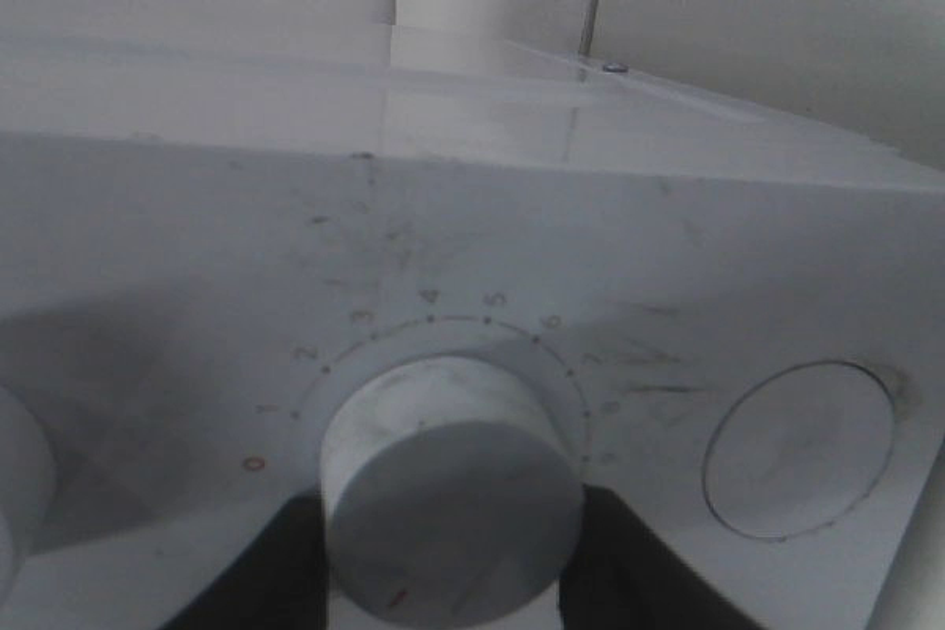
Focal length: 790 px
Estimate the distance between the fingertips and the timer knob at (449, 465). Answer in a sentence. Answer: The gap from the gripper tips to the timer knob at (449, 465) is around 1.0in.
